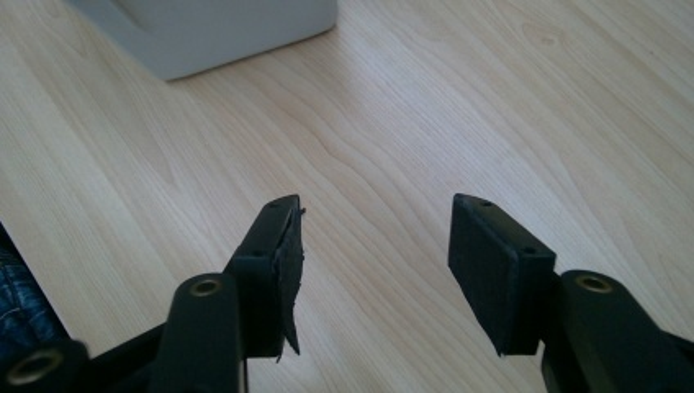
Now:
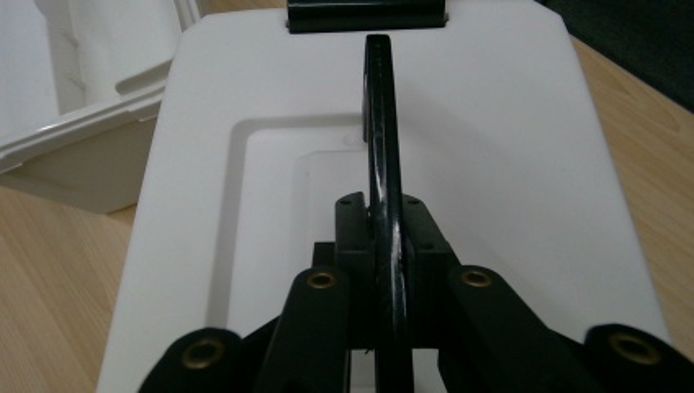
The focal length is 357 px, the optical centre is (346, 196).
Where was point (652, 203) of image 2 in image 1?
out of view
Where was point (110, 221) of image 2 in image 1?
[174, 92]
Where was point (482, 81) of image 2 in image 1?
out of view
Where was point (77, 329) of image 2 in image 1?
[138, 203]
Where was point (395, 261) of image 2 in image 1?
moved
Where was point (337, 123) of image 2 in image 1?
out of view
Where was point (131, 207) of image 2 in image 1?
[193, 77]
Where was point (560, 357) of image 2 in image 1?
on the gripper
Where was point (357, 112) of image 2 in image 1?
out of view
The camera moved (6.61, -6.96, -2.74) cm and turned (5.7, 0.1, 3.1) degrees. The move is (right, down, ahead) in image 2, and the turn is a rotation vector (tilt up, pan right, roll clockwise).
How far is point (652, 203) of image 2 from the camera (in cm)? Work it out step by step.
In image 1: out of view, so can't triangulate
Depth ≈ 28.6 cm
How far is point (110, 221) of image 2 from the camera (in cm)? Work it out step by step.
In image 1: (174, 92)
Lens distortion: small
With the camera's turn undone = (174, 92) rotated by (-5.7, -0.1, -3.1) degrees = (173, 139)
Shift in y = 139 - 221 = -82 px
Pixels from centre = 139 - 196 = -57 px
Depth = (focal length · move down - pixels from centre · move ahead) / shift = (357 · (-6.96) - (-57) · (-2.74)) / (-82) = (-2484.72 - 156.18) / (-82) = -2640.9 / (-82) = 32.2 cm
